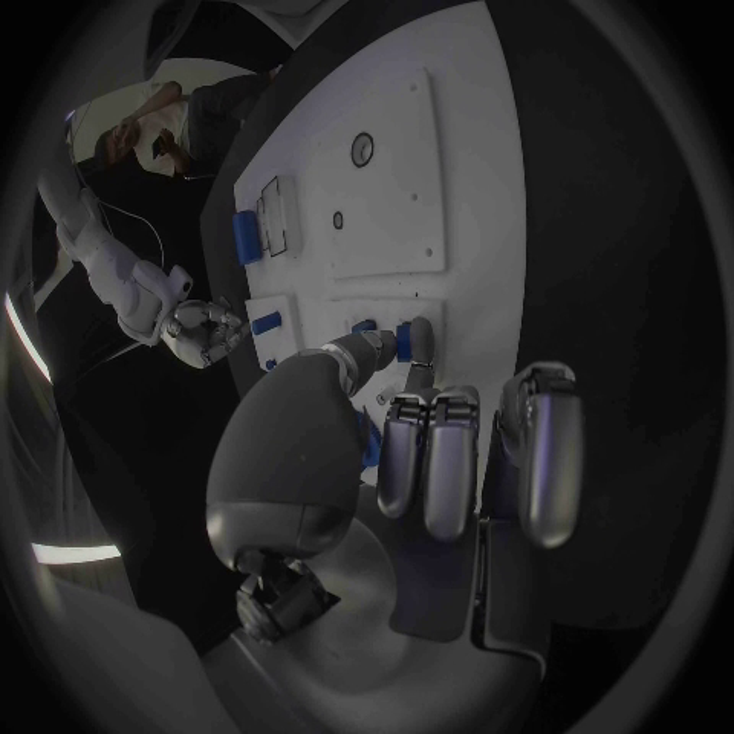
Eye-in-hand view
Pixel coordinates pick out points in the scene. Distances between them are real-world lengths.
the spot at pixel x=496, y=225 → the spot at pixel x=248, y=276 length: 351 millimetres
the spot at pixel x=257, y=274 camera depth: 282 millimetres
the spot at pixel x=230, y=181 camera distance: 277 millimetres
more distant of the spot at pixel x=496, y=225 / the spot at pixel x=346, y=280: The spot at pixel x=346, y=280
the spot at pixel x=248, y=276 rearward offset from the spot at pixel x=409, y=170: 193 millimetres
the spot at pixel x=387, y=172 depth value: 118 millimetres
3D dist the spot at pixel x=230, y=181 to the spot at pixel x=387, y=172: 362 millimetres
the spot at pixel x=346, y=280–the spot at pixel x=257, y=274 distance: 190 millimetres
